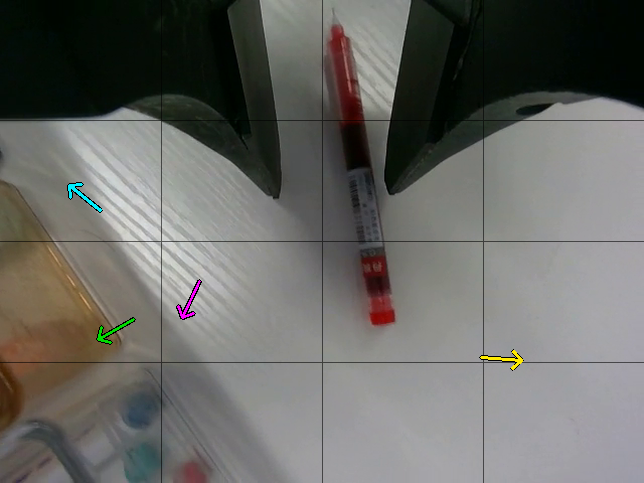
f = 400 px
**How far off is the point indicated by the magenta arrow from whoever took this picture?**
5.6 inches

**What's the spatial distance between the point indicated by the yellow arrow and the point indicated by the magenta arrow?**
5.2 inches

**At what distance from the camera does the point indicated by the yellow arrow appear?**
6.2 inches

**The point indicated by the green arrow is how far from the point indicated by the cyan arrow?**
2.2 inches

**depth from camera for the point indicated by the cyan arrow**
5.6 inches

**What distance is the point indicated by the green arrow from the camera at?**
5.2 inches

